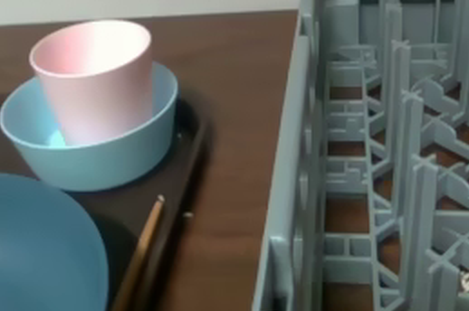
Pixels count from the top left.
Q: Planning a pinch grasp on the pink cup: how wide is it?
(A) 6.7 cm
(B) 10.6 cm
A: (A)
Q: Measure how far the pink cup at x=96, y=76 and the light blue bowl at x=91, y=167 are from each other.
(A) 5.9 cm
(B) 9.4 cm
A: (A)
